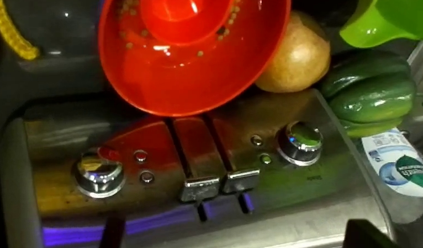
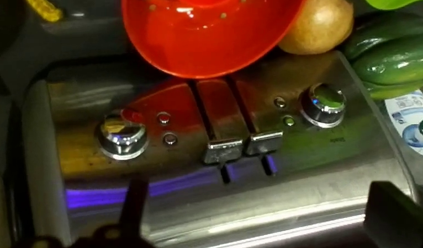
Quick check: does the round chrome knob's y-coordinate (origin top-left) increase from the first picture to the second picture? no
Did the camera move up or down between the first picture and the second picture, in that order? down
